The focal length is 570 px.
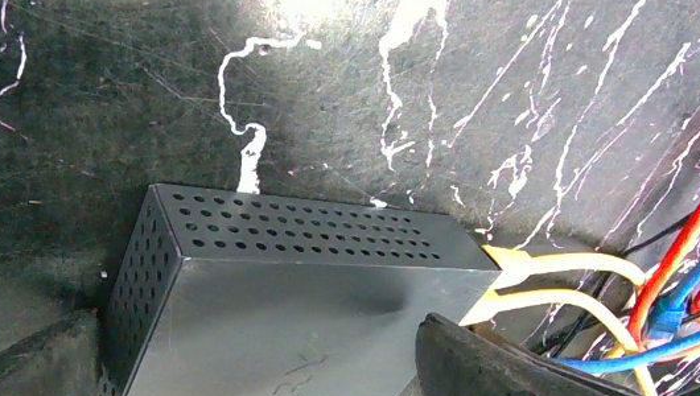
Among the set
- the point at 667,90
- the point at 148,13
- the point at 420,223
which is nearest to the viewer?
the point at 148,13

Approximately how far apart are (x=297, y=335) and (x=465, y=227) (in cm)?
7.6

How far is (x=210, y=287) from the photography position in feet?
0.379

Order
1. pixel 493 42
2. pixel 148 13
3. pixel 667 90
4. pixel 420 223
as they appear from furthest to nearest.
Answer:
1. pixel 667 90
2. pixel 420 223
3. pixel 493 42
4. pixel 148 13

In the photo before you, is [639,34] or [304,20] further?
[639,34]

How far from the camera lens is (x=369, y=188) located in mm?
158

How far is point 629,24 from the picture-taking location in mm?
166

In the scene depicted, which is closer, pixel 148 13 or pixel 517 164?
pixel 148 13

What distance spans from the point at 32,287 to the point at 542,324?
0.748 feet

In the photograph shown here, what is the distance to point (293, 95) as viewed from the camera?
0.415 ft

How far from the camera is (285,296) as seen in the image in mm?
130

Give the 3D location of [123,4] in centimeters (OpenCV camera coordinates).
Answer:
(-3.9, -3.3, 9.7)

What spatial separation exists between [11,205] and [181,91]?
0.138 ft

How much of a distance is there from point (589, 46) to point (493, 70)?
0.031 meters

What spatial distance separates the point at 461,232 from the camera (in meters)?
0.177

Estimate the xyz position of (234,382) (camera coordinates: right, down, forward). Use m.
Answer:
(-0.030, 0.047, 0.142)

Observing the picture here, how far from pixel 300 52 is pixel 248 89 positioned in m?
0.013

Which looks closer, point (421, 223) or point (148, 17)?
point (148, 17)

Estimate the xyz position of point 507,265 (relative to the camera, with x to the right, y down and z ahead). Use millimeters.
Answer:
(52, 23, 198)

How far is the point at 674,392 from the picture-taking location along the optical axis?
522 millimetres

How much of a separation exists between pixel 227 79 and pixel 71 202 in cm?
4.2

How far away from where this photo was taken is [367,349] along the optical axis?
0.163 metres

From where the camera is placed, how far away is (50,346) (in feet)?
0.340
